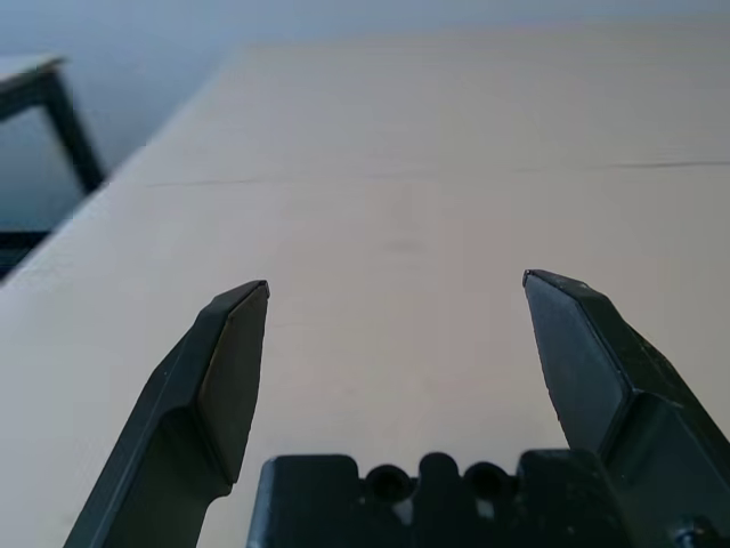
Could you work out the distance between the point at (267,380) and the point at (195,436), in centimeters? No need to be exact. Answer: 13
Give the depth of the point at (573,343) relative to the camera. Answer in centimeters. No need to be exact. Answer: 9
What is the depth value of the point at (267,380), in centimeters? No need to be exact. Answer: 21
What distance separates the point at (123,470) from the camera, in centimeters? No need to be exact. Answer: 7
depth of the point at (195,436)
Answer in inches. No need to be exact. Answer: 3
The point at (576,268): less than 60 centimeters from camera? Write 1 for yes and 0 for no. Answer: 1
